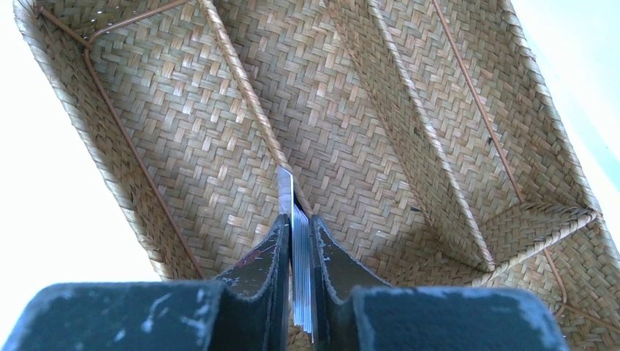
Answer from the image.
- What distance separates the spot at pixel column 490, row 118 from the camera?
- 10.0 inches
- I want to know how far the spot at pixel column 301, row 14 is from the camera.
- 9.1 inches
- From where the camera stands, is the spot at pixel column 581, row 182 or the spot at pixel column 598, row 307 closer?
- The spot at pixel column 581, row 182
